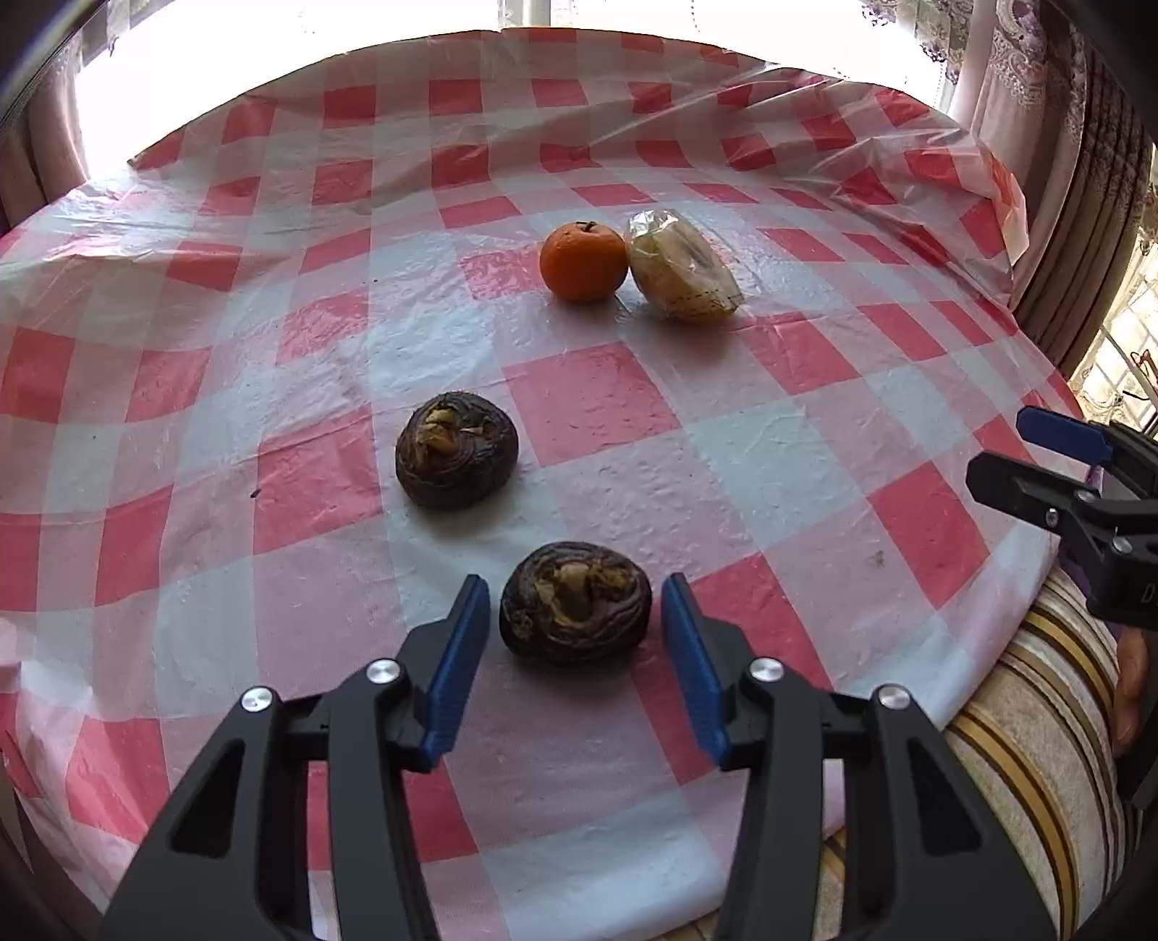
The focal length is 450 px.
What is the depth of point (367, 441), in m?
0.160
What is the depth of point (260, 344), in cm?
20.2
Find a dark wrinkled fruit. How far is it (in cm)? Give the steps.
Position in the image: (577, 602)
Endpoints: (503, 592), (648, 616)
Span in the image = sqrt((648 - 503)^2 + (616 - 592)^2) = 147 px
Real span: about 3.8 cm
Depth = focal length * real span / span in the image = 450 * 3.8 / 147 = 11.6 cm
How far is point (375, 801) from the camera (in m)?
0.046
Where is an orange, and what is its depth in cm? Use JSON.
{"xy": [585, 256], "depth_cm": 18.9}
